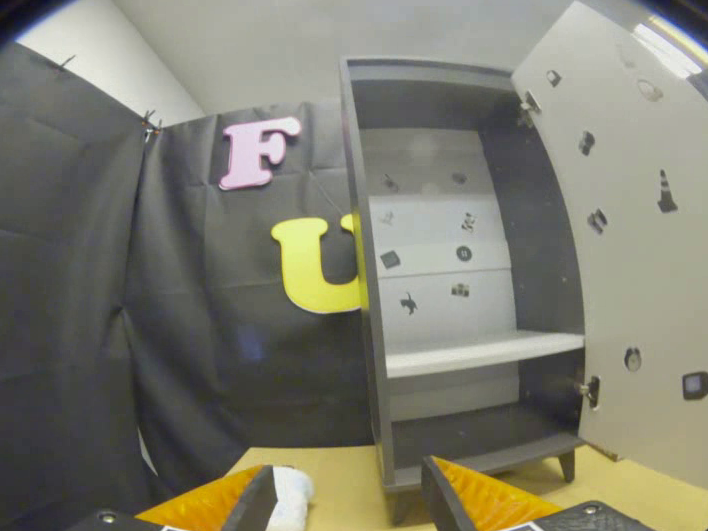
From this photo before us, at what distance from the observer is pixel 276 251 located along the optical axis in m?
0.916

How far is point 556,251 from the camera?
1.751 feet

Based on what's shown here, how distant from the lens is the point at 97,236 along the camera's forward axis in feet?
2.410

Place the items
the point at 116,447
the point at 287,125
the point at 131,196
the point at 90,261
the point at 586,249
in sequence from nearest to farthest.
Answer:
the point at 586,249 < the point at 116,447 < the point at 90,261 < the point at 131,196 < the point at 287,125

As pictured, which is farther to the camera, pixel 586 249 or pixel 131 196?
pixel 131 196

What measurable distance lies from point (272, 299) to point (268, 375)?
0.819ft

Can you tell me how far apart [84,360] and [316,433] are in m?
0.709

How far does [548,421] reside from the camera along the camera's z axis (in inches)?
18.74

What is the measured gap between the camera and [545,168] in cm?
52.2

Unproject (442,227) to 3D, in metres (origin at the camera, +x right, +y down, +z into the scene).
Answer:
(0.216, -0.109, 0.759)

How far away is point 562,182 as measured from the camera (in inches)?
18.48

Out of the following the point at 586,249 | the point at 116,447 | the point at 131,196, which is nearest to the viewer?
the point at 586,249

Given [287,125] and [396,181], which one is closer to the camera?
[396,181]

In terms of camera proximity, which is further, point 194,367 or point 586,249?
point 194,367

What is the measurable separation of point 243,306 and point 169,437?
55.6 cm

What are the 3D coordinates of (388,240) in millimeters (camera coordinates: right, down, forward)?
(82, -68, 754)

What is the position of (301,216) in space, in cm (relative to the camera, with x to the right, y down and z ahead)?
(-15.7, -17.1, 95.1)

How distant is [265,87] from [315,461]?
9.438 ft

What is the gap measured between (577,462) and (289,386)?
0.798m

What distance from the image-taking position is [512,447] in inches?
16.15

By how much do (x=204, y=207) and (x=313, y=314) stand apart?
0.533 m

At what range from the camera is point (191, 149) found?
100.5cm

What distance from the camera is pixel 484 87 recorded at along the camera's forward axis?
0.537 metres
